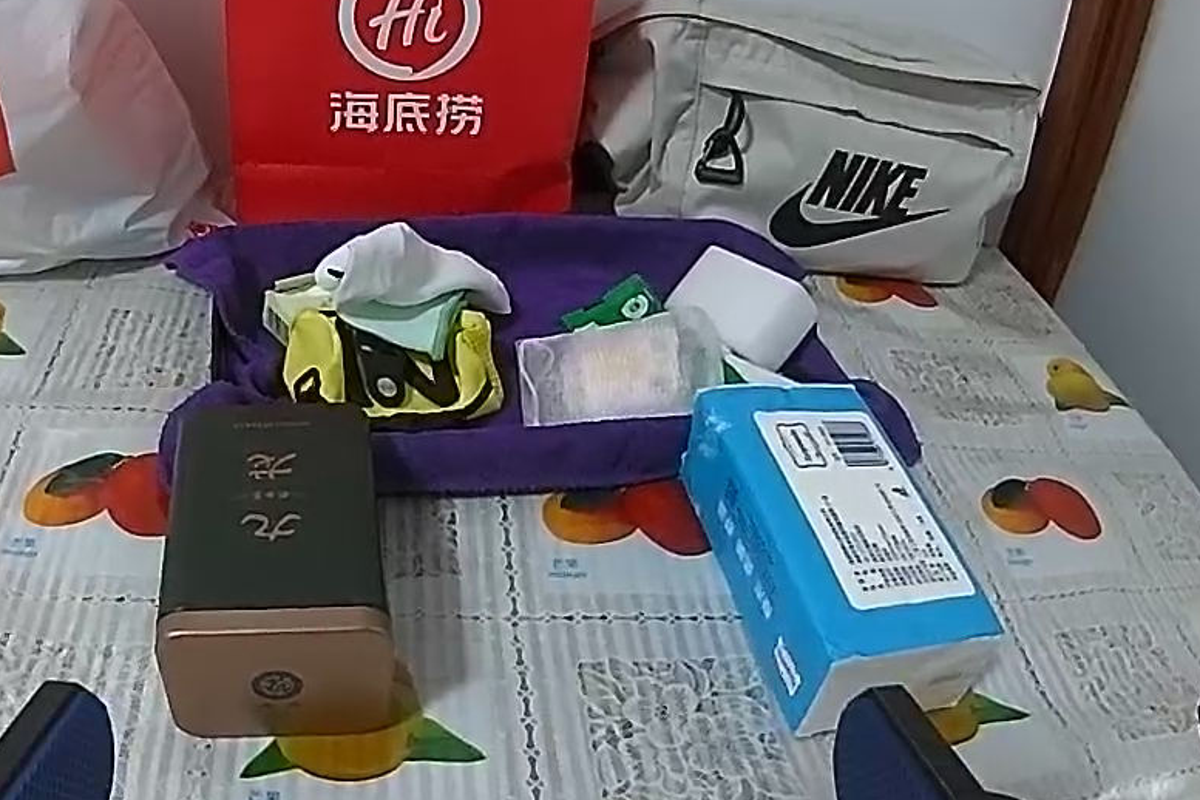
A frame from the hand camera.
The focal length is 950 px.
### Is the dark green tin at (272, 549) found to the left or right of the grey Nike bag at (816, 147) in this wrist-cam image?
left

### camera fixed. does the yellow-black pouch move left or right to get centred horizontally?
right

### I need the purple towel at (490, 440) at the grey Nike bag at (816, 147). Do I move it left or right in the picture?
right

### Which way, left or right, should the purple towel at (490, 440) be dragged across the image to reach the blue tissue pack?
right

